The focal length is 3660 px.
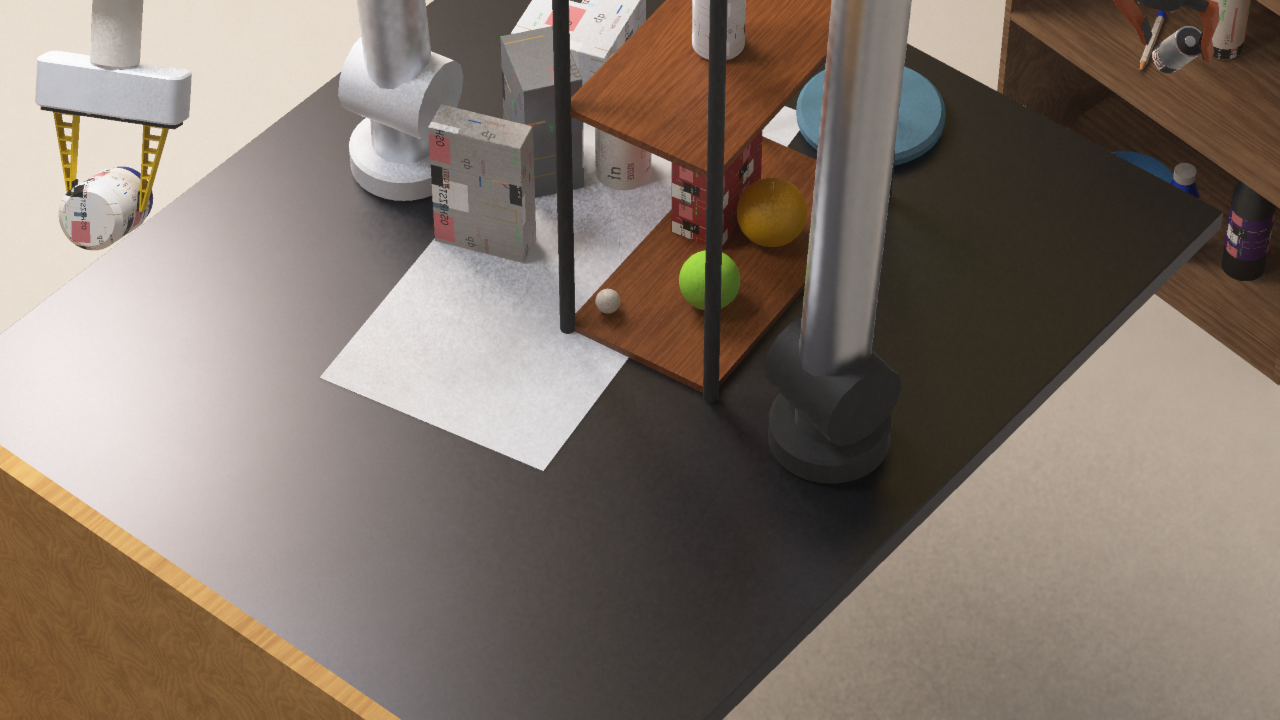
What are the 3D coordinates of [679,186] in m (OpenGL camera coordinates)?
(0.042, 0.185, -3.894)

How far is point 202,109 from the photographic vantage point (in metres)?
5.262

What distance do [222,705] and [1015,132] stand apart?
1.202m

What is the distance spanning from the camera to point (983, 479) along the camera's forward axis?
15.685ft

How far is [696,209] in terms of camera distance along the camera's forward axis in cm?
390.5

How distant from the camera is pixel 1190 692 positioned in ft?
14.902

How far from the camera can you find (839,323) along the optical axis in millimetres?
3585

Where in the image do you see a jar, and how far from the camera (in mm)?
[103,208], 3422 mm

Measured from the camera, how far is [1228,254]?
499.5 cm

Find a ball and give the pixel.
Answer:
(607, 301)

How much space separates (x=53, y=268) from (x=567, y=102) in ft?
5.282

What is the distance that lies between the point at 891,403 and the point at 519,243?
473mm

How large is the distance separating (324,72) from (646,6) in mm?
1194

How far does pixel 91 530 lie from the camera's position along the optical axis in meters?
3.353

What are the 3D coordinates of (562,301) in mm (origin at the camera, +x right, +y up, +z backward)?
(-81, 61, -3828)

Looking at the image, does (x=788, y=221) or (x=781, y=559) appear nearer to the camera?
(x=781, y=559)

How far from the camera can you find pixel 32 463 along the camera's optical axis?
3.740m

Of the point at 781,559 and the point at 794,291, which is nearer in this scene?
the point at 781,559
